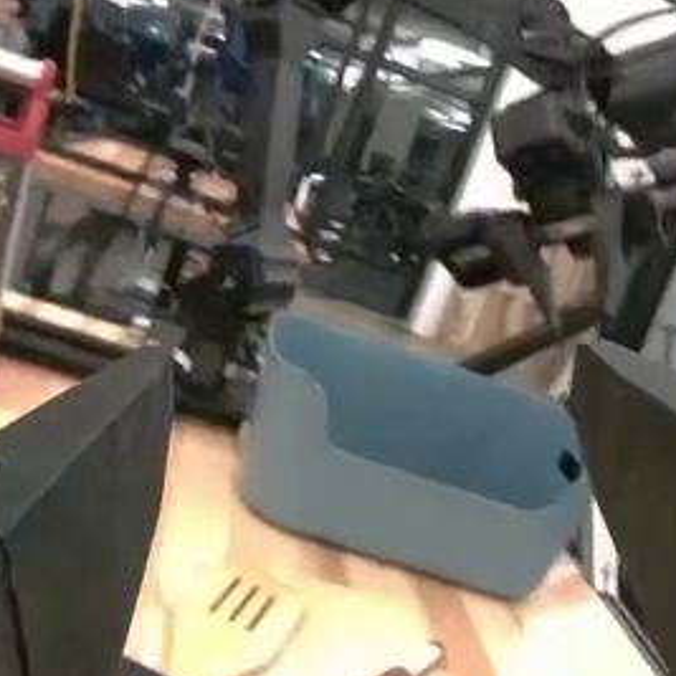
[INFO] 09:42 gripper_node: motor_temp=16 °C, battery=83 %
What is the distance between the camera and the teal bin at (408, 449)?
75 cm.

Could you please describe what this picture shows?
A blue-grey open container stands on a wooden surface between two dark gripper fingers, with a pale slotted utensil in front of it and blurry equipment behind.

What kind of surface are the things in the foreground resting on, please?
They are resting on a light wooden surface.

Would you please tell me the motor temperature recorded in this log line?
The recorded motor temperature is 16 °C.

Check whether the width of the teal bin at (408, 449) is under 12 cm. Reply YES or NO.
NO.

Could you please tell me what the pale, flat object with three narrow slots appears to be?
It appears to be a slotted spatula or turner.

